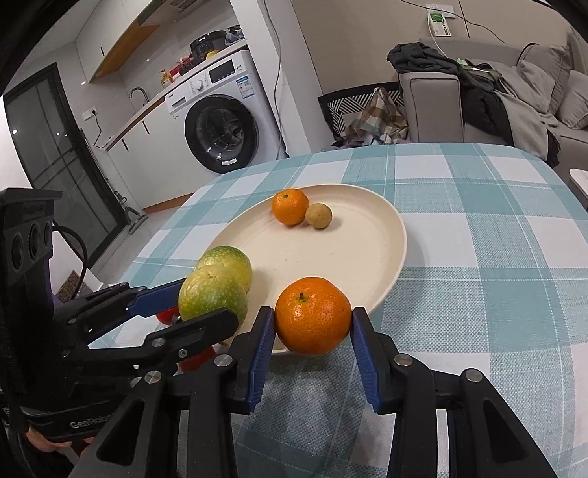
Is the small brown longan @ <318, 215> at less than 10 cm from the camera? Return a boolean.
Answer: False
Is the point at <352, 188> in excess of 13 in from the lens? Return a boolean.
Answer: False
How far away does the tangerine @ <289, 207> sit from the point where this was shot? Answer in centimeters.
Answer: Approximately 25 cm.
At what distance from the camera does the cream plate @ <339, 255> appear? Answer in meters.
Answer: Approximately 0.21 m.
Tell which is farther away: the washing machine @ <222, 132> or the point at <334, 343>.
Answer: The washing machine @ <222, 132>.
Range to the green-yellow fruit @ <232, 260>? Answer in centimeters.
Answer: Approximately 19 cm.
